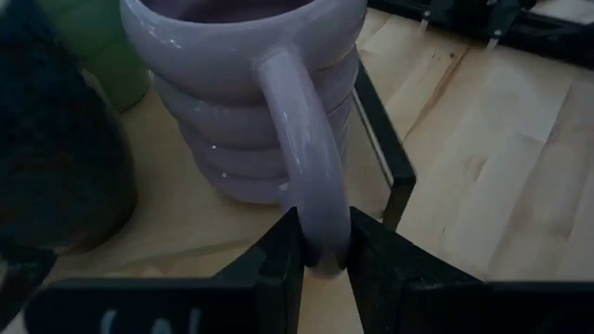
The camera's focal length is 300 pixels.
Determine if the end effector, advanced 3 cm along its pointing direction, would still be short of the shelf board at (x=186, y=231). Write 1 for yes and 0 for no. 1
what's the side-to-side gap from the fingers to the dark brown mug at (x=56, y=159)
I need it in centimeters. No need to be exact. Close to 10 cm left.
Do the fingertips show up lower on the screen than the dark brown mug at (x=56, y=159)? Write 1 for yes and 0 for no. 1.
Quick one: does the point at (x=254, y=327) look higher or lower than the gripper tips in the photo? The point at (x=254, y=327) is lower in the photo.
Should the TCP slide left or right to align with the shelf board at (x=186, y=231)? Left, as far as I can tell.
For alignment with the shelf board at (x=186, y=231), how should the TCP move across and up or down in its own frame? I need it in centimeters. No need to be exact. The gripper should go 7 cm left and 3 cm down.
